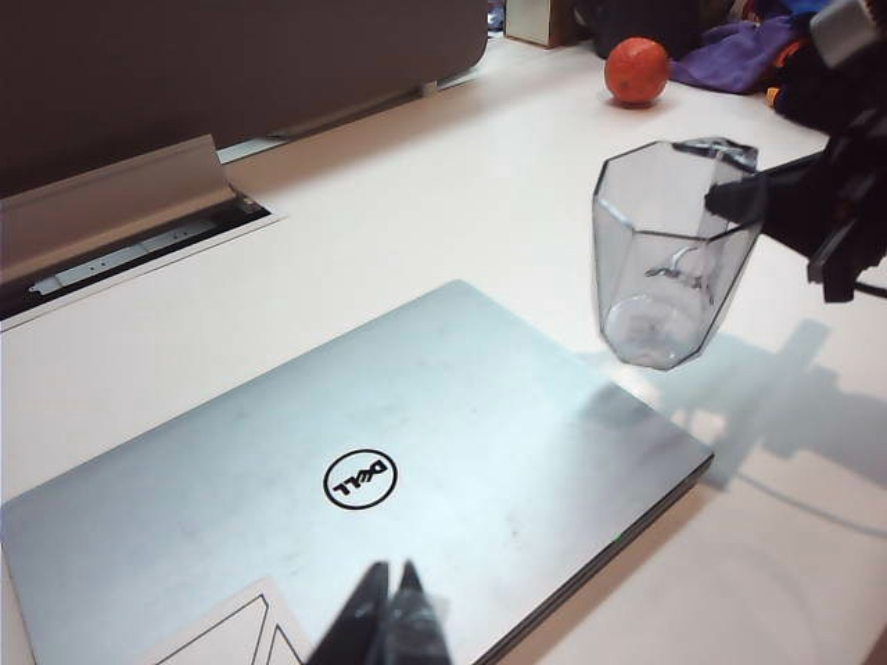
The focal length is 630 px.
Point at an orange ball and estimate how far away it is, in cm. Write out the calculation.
Location: (636, 69)
Edges: (636, 38), (636, 108)
Size in pixels = 108 − 38 = 70 px
Actual size ≈ 8.2 cm
Depth = focal length × actual size ÷ size in pixels = 630 × 8.2 ÷ 70 = 73.8 cm
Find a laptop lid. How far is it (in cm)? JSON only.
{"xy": [417, 444], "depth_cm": 35.9}
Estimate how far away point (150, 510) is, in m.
0.33
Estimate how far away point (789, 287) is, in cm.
49.2
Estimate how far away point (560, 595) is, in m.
0.29
